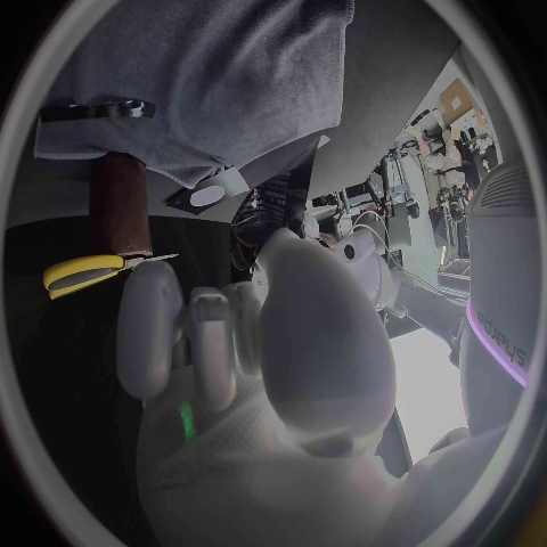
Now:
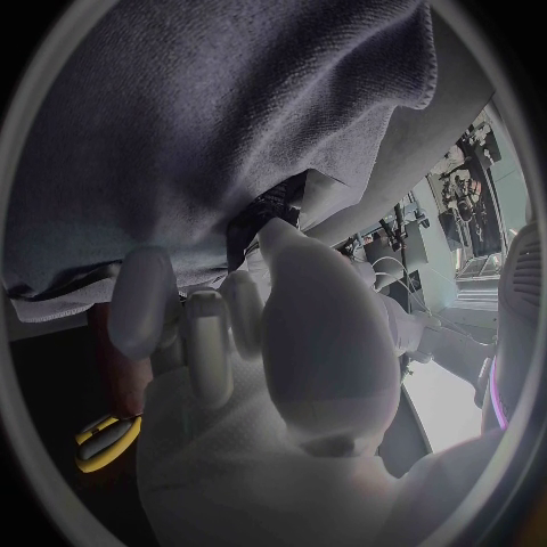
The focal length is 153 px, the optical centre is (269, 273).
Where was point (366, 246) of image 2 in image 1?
[353, 217]
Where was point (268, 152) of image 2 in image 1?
[263, 42]
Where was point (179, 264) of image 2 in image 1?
[183, 132]
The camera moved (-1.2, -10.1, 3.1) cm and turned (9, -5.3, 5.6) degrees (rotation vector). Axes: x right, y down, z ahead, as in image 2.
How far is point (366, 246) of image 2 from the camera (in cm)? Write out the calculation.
In image 1: (353, 217)
Lens distortion: too large to triangulate
Estimated depth ≈ 124.6 cm
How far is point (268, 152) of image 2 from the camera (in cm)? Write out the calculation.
In image 1: (263, 42)
Lens distortion: too large to triangulate
Estimated depth ≈ 7.1 cm
